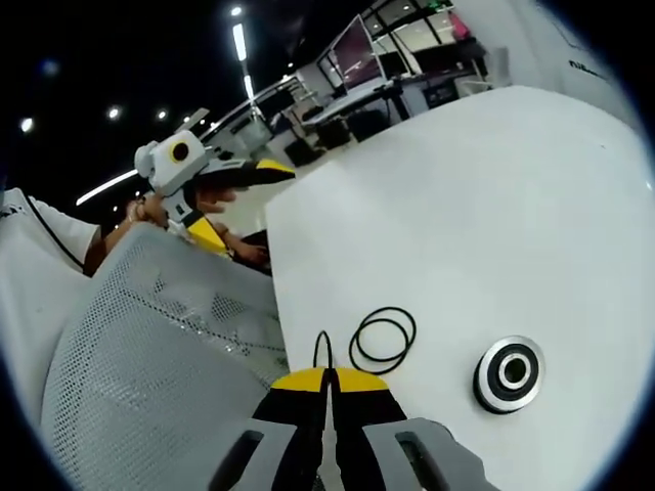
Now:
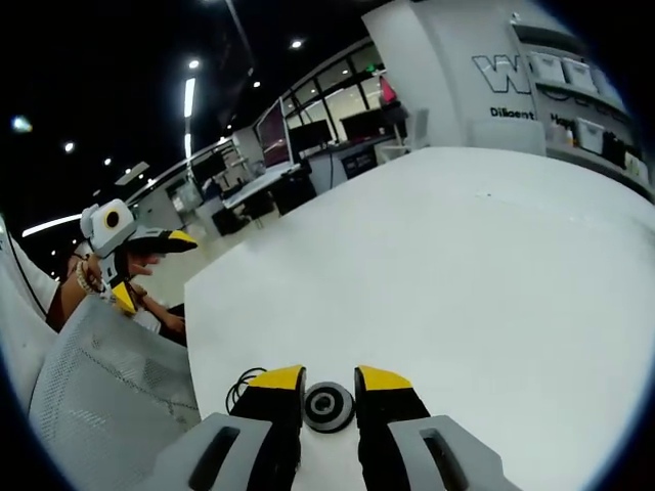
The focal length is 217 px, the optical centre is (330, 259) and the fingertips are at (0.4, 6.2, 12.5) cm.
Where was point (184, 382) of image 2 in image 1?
[268, 315]
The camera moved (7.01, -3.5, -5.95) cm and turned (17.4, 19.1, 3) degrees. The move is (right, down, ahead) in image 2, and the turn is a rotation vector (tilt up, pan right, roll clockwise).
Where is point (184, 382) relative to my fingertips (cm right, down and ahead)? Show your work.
Same point in image 1: (268, 315)
Lens distortion: too large to triangulate
Depth by eye: about 21.6 cm
Right of the camera: about -20.4 cm
Down from the camera: about 17.2 cm
Offset = (right, down, depth) - fingertips = (-20.4, 17.2, 21.6) - (0.4, 6.2, 12.5) = (-20.8, 11.0, 9.1) cm
Is that point where the fingertips would close? no
